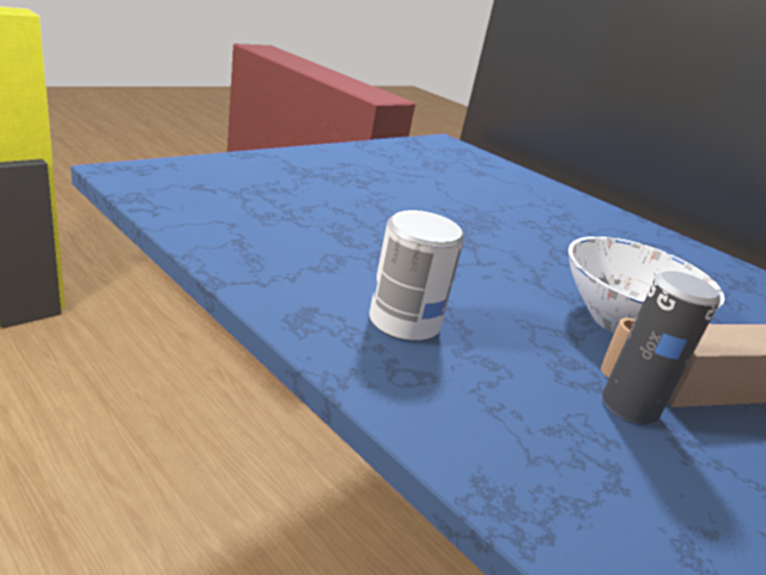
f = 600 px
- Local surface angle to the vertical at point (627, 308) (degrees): 29 degrees
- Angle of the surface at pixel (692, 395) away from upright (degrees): 0 degrees
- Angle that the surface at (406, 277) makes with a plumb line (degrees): 0 degrees
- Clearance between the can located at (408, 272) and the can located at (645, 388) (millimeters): 164 mm
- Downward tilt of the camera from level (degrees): 29 degrees
